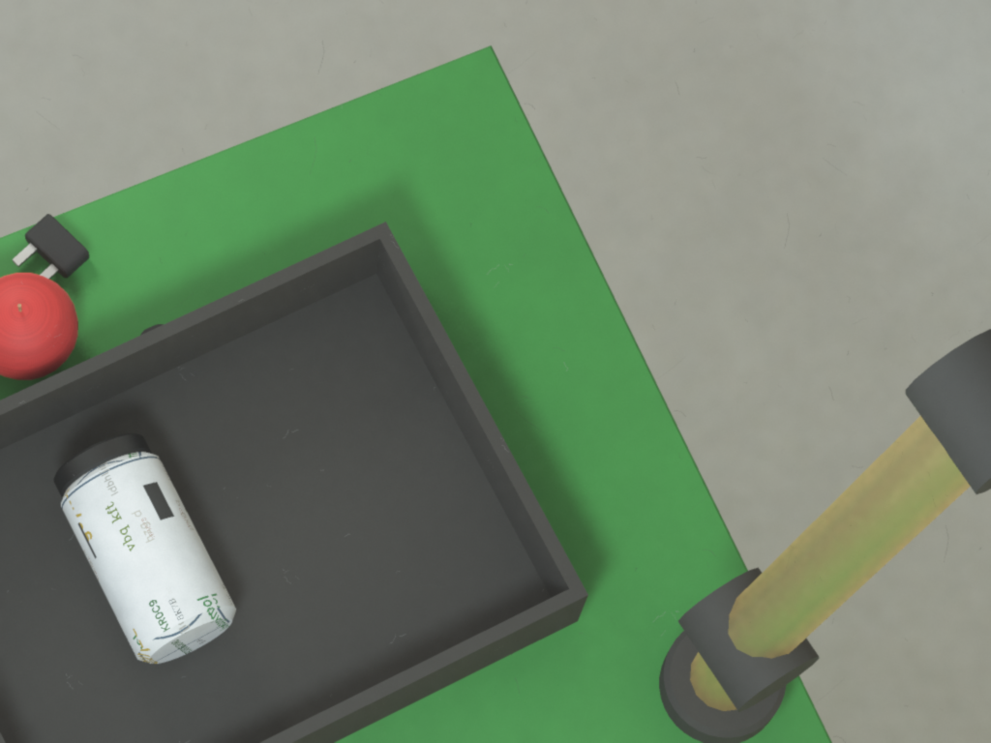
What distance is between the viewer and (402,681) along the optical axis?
6.915ft

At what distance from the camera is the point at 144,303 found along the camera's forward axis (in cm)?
225.6

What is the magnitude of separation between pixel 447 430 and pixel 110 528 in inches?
10.20

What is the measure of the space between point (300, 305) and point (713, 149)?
1.17 m

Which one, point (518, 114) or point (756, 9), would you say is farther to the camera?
point (756, 9)

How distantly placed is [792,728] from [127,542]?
0.48m

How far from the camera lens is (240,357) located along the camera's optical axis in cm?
224.6

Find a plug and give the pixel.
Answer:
(53,248)

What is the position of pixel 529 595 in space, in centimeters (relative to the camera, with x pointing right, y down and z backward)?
(2.4, 15.6, -220.6)

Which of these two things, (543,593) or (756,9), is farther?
(756,9)

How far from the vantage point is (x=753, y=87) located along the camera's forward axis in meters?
3.37

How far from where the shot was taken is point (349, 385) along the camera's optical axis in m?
2.25

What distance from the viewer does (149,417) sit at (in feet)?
7.31

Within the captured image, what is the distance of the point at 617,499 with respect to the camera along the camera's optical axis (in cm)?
223.6

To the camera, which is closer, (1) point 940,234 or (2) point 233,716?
(2) point 233,716

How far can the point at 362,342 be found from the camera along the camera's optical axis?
88.79 inches

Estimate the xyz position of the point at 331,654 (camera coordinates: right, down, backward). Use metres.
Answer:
(-0.113, 0.195, -2.184)
